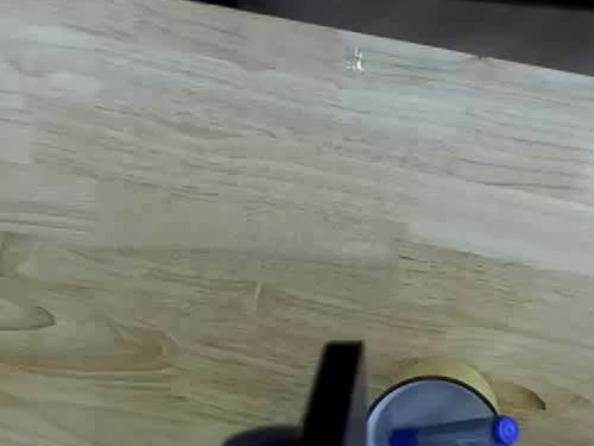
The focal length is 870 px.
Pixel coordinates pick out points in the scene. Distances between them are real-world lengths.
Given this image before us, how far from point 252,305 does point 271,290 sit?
0.059ft

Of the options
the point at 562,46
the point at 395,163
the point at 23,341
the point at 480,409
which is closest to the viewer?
the point at 480,409

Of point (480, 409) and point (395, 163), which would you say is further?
point (395, 163)

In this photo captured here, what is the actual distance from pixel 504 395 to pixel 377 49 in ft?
0.871

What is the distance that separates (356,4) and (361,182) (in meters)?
0.966

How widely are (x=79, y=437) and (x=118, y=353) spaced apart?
7.3 cm

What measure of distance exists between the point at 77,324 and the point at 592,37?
107.7 cm

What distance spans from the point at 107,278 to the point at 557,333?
1.099 ft

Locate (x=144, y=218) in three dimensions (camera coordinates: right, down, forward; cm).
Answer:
(-11.0, -0.3, 67.0)

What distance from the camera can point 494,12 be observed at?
1476 mm

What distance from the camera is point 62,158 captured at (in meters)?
0.682

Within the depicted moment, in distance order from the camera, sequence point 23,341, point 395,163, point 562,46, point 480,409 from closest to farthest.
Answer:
point 480,409
point 395,163
point 23,341
point 562,46

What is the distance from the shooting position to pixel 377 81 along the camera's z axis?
626 mm

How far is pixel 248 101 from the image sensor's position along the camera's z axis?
0.648 m

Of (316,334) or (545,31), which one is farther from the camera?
(545,31)

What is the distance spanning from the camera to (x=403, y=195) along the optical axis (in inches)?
24.62

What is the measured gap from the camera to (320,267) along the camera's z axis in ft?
2.105

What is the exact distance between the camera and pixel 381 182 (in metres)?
0.628

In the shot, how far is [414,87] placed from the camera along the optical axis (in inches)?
24.41

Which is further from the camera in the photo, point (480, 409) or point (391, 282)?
point (391, 282)

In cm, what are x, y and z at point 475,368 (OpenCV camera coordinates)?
(12.9, 10.6, 61.9)

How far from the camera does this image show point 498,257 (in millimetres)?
611

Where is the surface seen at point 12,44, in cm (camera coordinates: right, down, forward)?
(-20.2, -12.8, 68.6)
